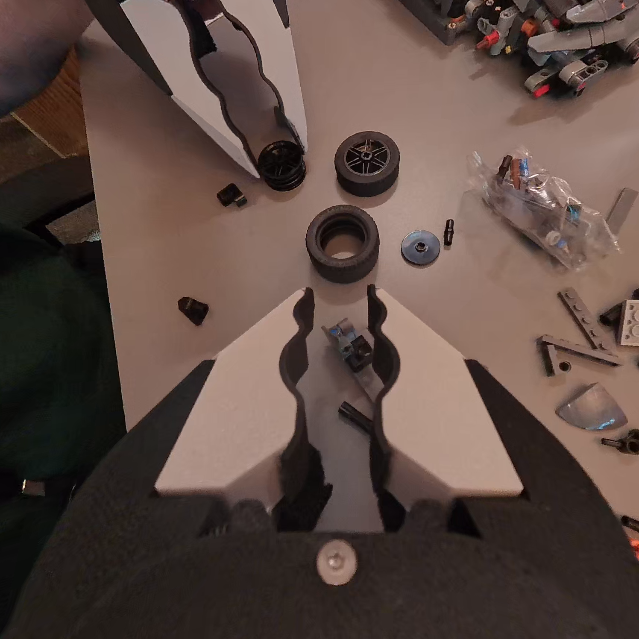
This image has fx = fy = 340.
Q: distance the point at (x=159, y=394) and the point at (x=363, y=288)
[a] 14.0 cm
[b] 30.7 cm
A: a
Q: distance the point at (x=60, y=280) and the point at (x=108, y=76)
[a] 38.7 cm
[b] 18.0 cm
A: b
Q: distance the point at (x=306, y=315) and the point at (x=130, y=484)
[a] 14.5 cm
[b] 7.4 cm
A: b
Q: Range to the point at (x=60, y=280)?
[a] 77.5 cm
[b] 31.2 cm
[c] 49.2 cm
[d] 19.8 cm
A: b
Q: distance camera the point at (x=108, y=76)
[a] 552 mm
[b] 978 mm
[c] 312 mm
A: c
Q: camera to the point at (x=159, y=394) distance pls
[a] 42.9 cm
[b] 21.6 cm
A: b
